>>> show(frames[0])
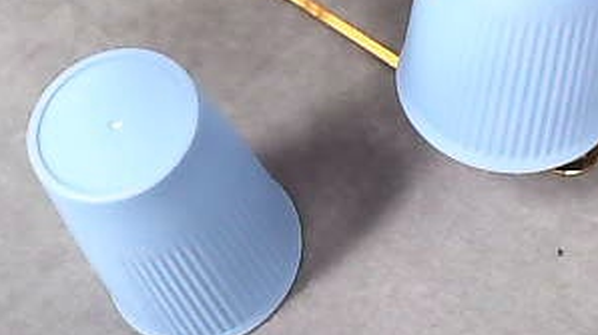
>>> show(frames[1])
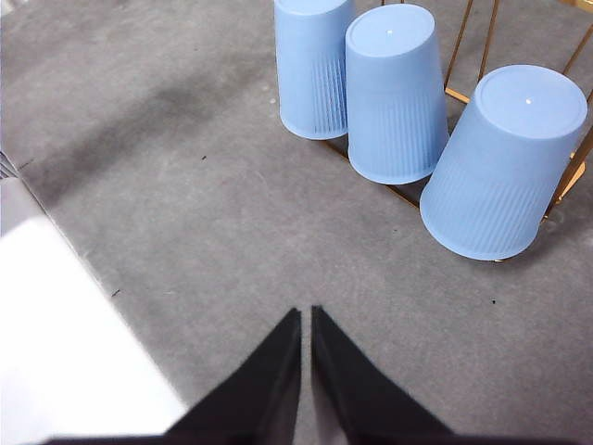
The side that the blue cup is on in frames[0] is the left.
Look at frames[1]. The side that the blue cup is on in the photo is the right.
